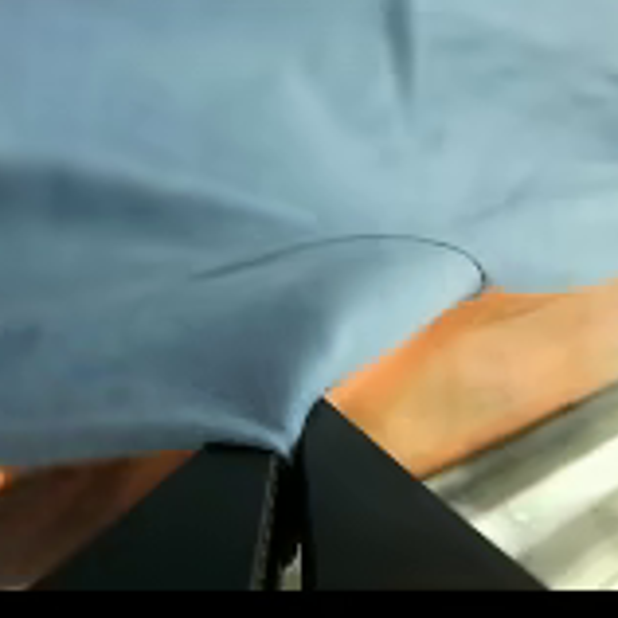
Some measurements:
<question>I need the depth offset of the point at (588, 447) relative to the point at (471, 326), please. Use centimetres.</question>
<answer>10.4 cm</answer>
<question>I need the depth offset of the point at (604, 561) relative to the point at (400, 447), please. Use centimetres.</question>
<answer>14.5 cm</answer>
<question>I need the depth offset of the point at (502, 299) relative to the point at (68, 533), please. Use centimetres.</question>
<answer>21.9 cm</answer>
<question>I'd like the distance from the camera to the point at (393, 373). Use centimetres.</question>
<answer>52.8 cm</answer>
